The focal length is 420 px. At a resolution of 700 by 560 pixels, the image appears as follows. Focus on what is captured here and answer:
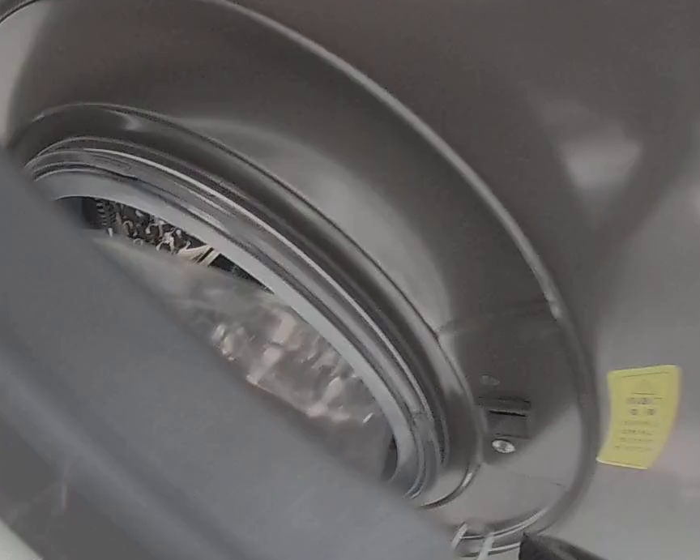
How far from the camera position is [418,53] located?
0.071 meters

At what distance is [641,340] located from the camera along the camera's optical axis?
88 millimetres

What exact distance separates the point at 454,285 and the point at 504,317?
1.6 centimetres

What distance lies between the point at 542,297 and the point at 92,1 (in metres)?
0.139

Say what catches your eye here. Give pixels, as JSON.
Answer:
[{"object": "steel drum", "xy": [261, 322]}]

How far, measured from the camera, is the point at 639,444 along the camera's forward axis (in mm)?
108

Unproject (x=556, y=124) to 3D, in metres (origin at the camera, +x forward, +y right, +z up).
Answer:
(0.069, 0.036, 0.028)

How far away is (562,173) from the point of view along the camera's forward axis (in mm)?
74

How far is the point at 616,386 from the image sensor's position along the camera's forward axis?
100 millimetres

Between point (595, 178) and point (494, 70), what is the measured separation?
0.087ft

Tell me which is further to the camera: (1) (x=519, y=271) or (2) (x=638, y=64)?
(1) (x=519, y=271)

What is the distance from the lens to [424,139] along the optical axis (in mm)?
85

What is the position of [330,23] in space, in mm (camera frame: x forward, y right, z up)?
(74, -3, 49)

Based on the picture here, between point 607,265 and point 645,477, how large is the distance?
8.9cm

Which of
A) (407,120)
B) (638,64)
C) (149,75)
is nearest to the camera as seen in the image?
(638,64)

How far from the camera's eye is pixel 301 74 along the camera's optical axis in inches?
3.42

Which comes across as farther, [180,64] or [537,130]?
[180,64]

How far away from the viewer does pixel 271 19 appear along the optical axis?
78mm
